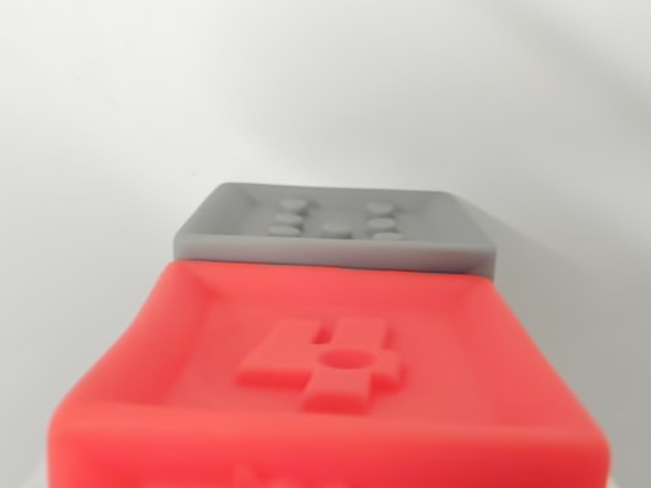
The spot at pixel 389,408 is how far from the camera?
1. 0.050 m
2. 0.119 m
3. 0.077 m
3. 0.077 m
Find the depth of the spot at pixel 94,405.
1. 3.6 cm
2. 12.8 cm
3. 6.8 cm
3. 6.8 cm
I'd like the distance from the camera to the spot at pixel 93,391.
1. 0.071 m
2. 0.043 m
1. 0.071 m
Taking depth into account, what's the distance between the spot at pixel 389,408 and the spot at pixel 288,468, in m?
0.015 m
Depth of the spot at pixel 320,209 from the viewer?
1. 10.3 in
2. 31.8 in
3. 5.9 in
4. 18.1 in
3. 5.9 in
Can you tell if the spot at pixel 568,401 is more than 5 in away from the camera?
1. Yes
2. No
2. No
